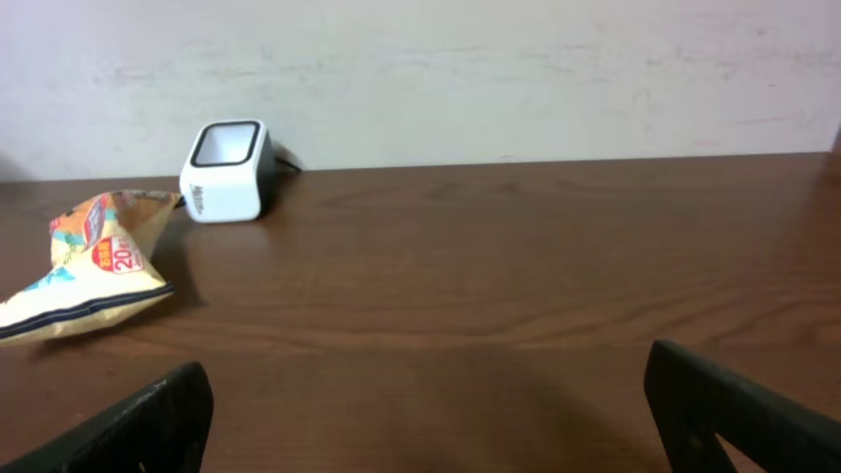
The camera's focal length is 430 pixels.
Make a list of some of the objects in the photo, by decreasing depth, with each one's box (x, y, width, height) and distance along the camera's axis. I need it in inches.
1. white plastic device: [180, 120, 95, 103], 18.5 in
2. yellow snack bag: [0, 191, 180, 155], 12.4 in

